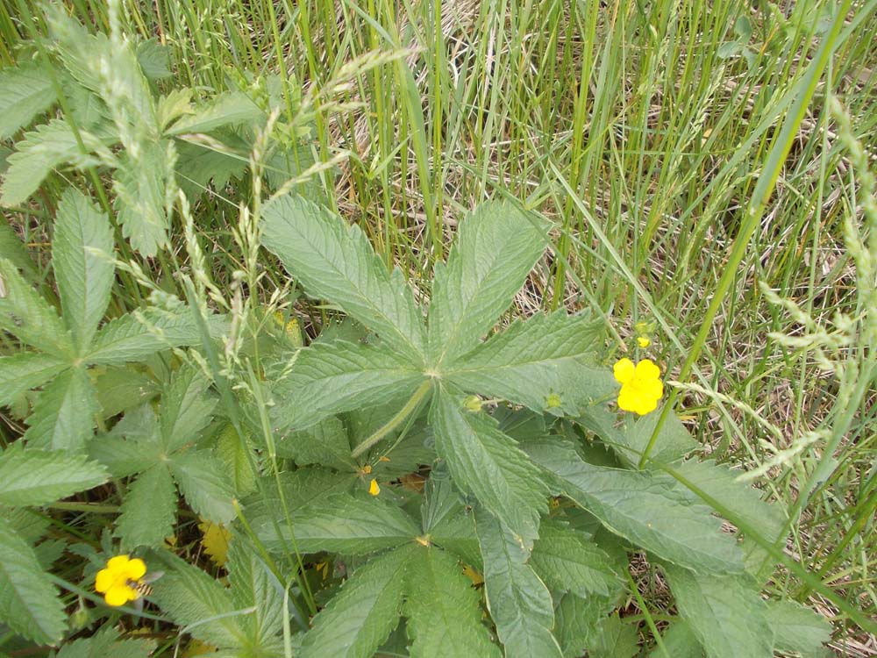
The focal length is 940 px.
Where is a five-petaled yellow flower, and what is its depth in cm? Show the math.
Pixel: (638, 385)
Endpoints: (629, 359), (645, 413)
Apparent size = √((645 - 629)² + (413 - 359)²) = 56 px
True size ≈ 2.2 cm
Distance from the camera = focal length × true size / apparent size = 940 × 2.2 / 56 = 36.9 cm
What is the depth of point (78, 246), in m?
0.397
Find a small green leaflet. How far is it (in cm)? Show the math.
Pixel: (645, 511)
Endpoints: (529, 446), (741, 563)
Apparent size = √((741 - 529)² + (563 - 446)²) = 242 px
True size ≈ 9.4 cm
Distance from the camera = focal length × true size / apparent size = 940 × 9.4 / 242 = 36.5 cm
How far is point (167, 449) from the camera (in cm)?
38.9
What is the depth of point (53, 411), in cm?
37.1
